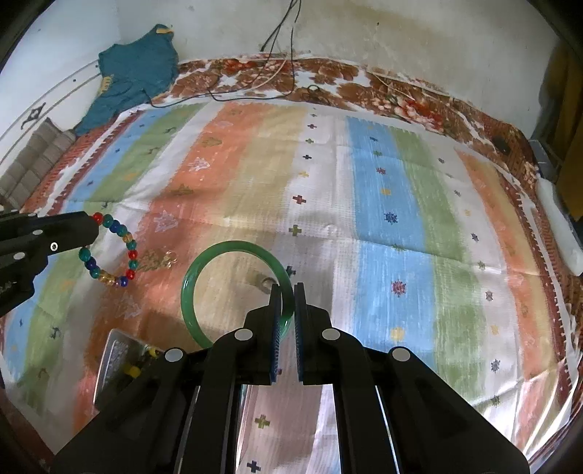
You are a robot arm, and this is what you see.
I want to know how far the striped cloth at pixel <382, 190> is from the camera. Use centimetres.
The depth is 34.9 centimetres.
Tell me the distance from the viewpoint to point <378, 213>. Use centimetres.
Around 31.8 centimetres.
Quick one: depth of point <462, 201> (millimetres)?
About 359 millimetres from the camera.
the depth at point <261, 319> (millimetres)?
90 millimetres, roughly.
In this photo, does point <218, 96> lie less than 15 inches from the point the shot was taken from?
No
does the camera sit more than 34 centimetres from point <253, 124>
Yes
